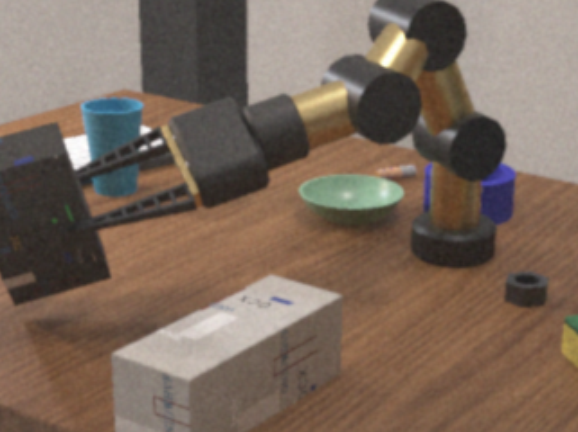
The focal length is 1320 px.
<question>Need the farther of the nut at pixel (526, 288) and point (128, 184) from the camera. Tell me briefly.</question>
<answer>Farther: point (128, 184)</answer>
<question>Need the farther of point (274, 119) and the cup at pixel (108, 134) from the camera. Tell me briefly.</question>
<answer>Farther: the cup at pixel (108, 134)</answer>
<question>Need the farther of point (573, 236) and point (242, 377) from the camera. Tell me briefly.</question>
<answer>Farther: point (573, 236)</answer>
<question>Need the farther of point (285, 269) and point (359, 351) from the camera. Tell me briefly.</question>
<answer>Farther: point (285, 269)</answer>
<question>Compute the depth of point (454, 288) in camera coordinates. Tell me briefly.</question>
<answer>Roughly 1.27 m.</answer>
<question>Distance of the nut at pixel (526, 288) relative to the cup at pixel (108, 134)? Tell me briefly.</question>
<answer>About 0.52 m apart.</answer>
